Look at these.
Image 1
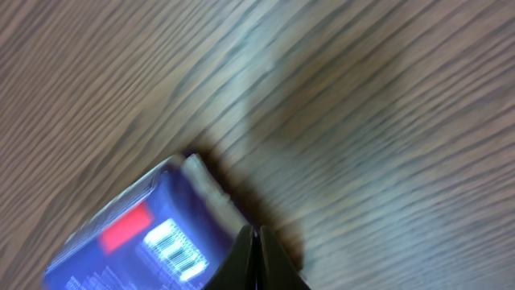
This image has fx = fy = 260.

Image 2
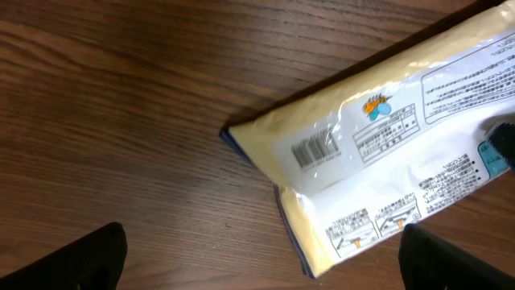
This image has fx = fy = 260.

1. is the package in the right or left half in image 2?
Right
